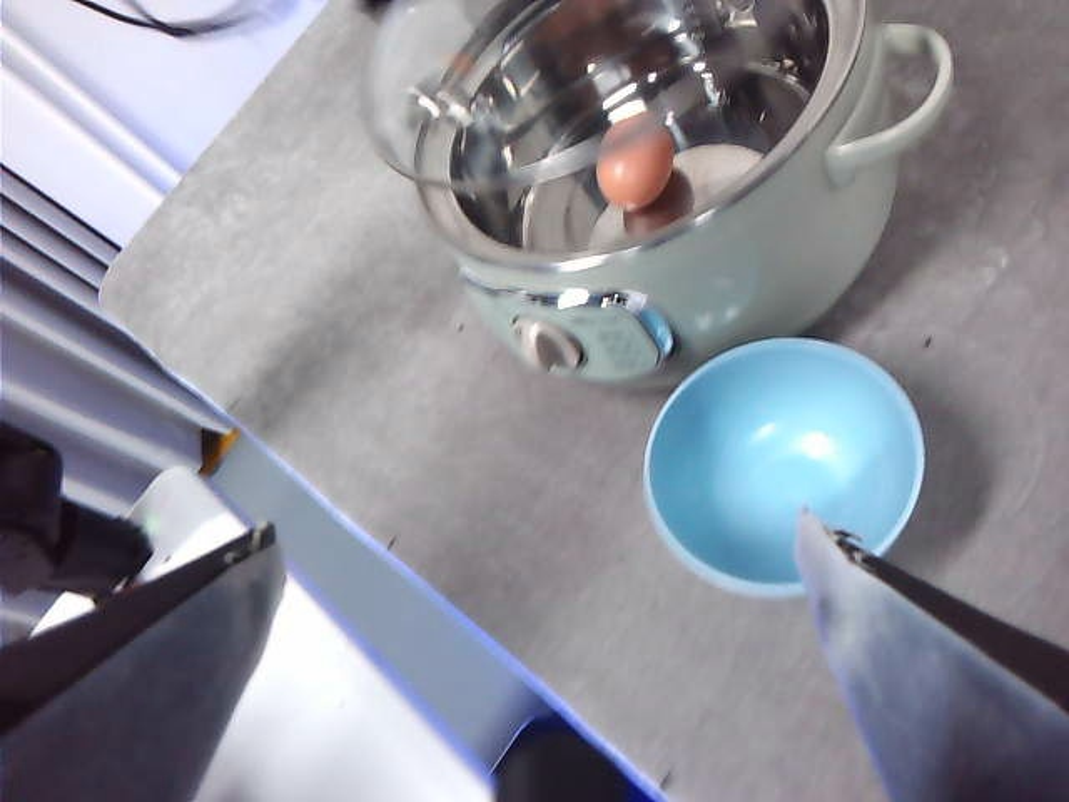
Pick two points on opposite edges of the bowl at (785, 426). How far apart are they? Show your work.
Physical span ~ 12.2 cm
Opposite edges: (656, 527), (907, 401)
Span in the image = sqrt((907 - 656)**2 + (527 - 401)**2) = 281 px
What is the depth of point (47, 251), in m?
1.44
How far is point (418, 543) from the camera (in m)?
0.47
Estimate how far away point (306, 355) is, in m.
0.60
